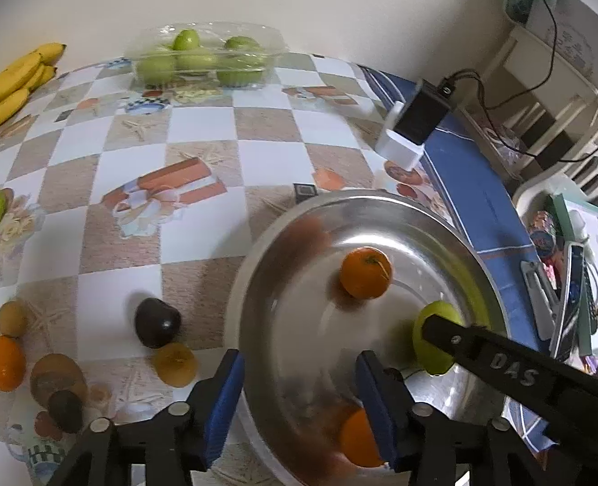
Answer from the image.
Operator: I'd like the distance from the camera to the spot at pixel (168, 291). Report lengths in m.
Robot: The depth is 0.17 metres.
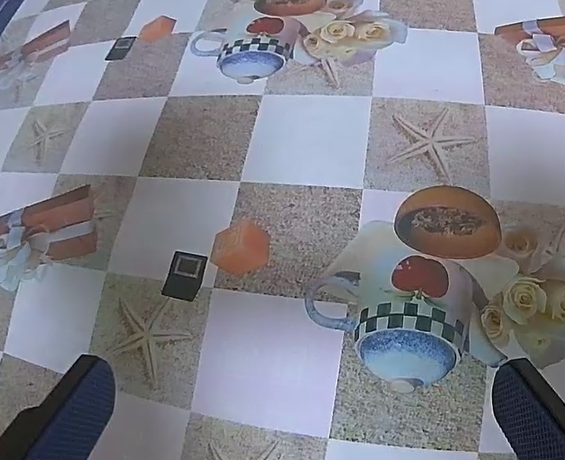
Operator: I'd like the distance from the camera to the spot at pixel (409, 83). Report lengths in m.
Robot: The depth is 0.25 metres.
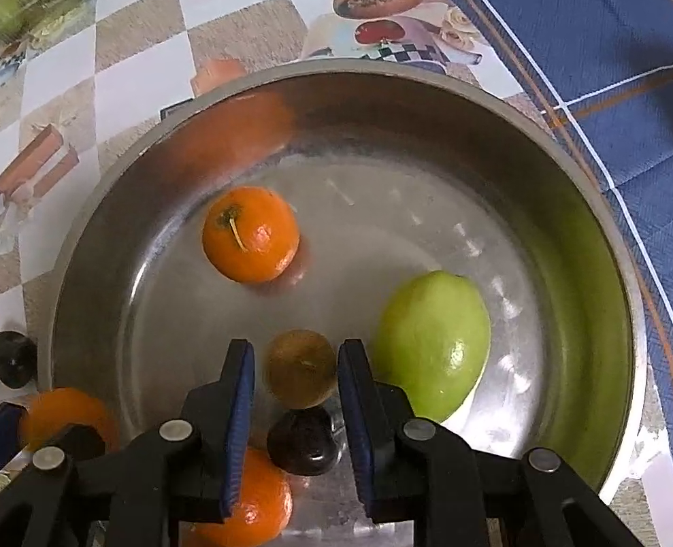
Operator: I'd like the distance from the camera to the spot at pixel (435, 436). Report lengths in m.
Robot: The depth is 0.08 metres.
